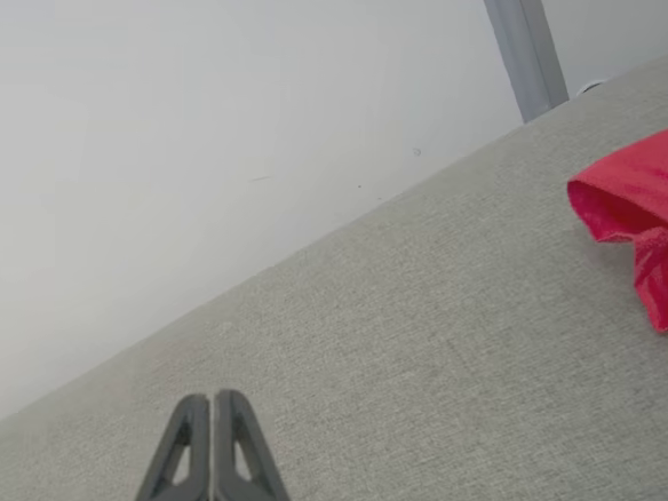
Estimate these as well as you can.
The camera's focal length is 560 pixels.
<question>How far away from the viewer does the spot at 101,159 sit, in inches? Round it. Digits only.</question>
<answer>20</answer>
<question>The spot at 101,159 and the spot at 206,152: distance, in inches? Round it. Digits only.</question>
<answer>4</answer>
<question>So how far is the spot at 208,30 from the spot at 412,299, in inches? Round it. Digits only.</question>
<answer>13</answer>
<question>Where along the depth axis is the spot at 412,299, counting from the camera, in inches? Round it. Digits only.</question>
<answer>13</answer>
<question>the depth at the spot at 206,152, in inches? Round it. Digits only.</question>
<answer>22</answer>
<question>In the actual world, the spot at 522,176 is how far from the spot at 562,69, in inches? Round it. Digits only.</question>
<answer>12</answer>
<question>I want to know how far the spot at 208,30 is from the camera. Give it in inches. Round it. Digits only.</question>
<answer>20</answer>
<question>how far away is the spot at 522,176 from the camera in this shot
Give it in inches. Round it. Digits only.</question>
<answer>15</answer>
